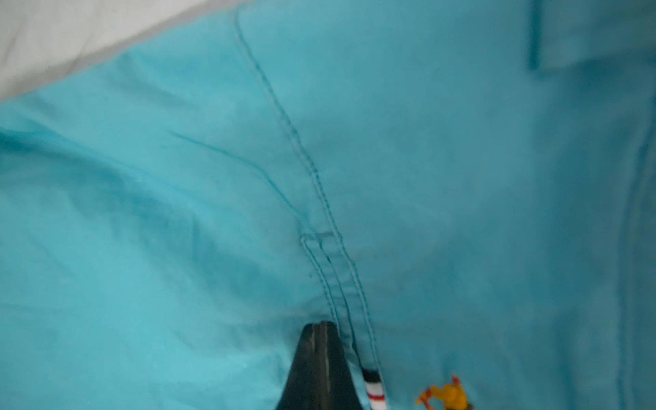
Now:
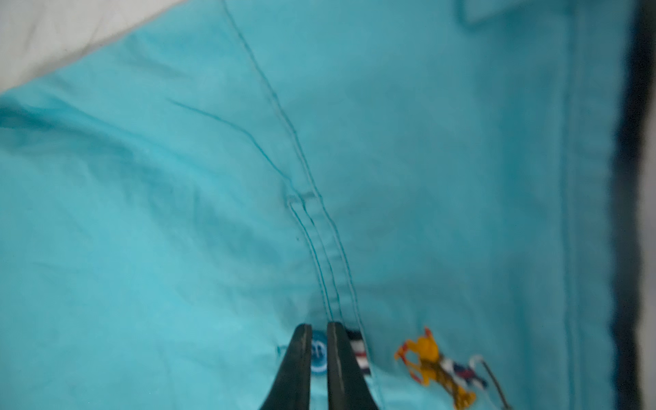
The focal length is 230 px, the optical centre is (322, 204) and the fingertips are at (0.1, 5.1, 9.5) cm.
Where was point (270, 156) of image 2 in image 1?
[285, 194]
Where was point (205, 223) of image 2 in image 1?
[206, 260]
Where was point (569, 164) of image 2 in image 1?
[633, 221]
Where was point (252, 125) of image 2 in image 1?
[266, 161]
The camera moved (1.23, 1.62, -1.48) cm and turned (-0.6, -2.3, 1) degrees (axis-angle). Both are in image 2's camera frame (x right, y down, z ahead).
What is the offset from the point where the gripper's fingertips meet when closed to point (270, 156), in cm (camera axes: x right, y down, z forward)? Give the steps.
Same point in image 1: (285, 194)
Lens distortion: small, but non-square pixels can throw off triangulation
Depth ≈ 10.2 cm
Right of the camera = (x − centre x) × depth ÷ focal length = (270 − 322) × 10.2 ÷ 230 = -2.3 cm
Down from the camera = (y − centre y) × depth ÷ focal length = (156 − 204) × 10.2 ÷ 230 = -2.1 cm
From the fingertips = (right, down, depth) − fingertips = (-2.3, -2.1, 10.2) − (0.1, 5.1, 9.5) = (-2.4, -7.2, 0.7) cm
If I closed now, would that point be between the fingertips? no
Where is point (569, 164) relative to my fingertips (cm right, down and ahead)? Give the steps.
Same point in image 1: (633, 221)
Lens distortion: small
Without the rotation = (633, 221) rotated by (0.6, 2.3, -1) degrees = (661, 214)
Parallax in x = 661 − 569 = 92 px
Pixels from centre = 661 − 322 = 339 px
Depth = (focal length × move right − pixels from centre × move ahead) ÷ parallax = (230 × 1.23 − 339 × (-1.48)) ÷ 92 = (282.9 − (-501.72)) ÷ 92 = 784.62 ÷ 92 = 8.5 cm
Right of the camera = (x − centre x) × depth ÷ focal length = (569 − 322) × 8.5 ÷ 230 = 9.1 cm
Down from the camera = (y − centre y) × depth ÷ focal length = (164 − 204) × 8.5 ÷ 230 = -1.5 cm
From the fingertips = (right, down, depth) − fingertips = (9.1, -1.5, 8.5) − (0.1, 5.1, 9.5) = (9.0, -6.6, -1.0) cm
If I closed now, would that point be between the fingertips? no
